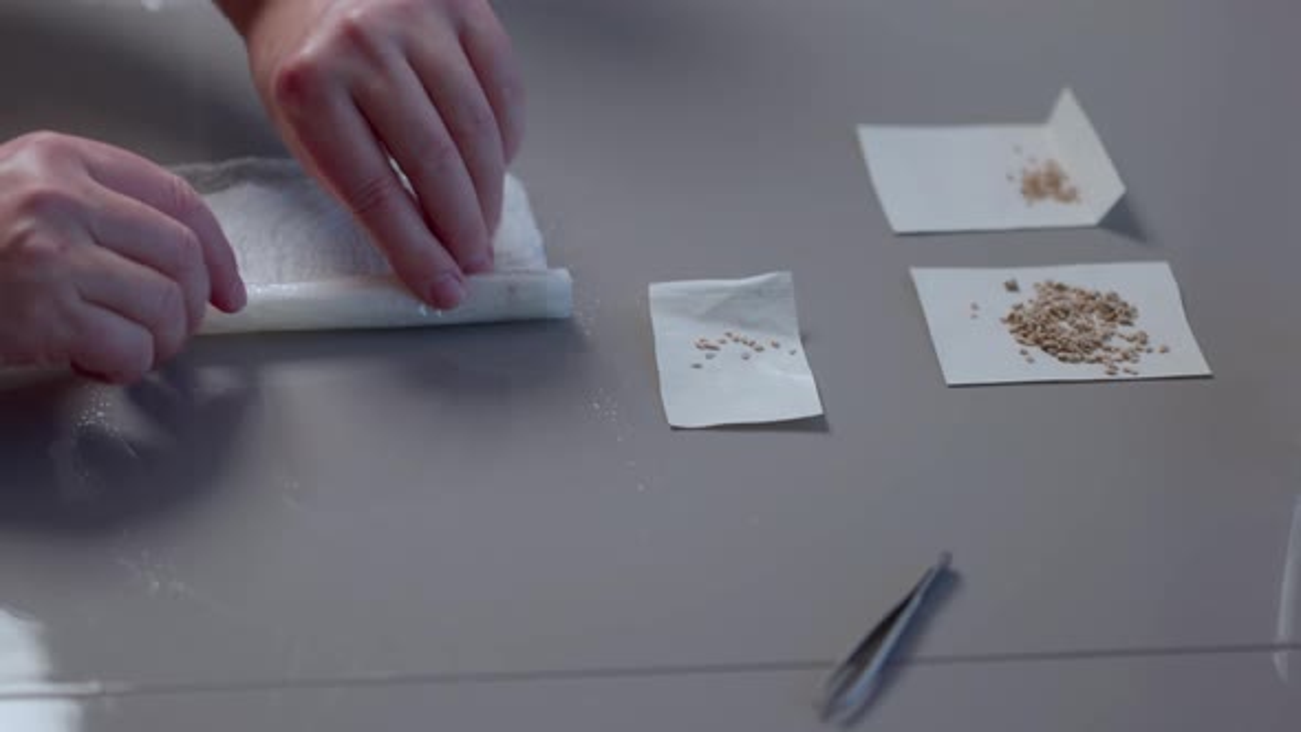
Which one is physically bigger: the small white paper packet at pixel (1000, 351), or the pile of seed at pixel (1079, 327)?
The small white paper packet, I'd say.
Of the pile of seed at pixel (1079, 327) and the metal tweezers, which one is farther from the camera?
My answer is the pile of seed.
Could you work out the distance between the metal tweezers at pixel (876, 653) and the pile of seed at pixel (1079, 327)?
About 20.2 centimeters.
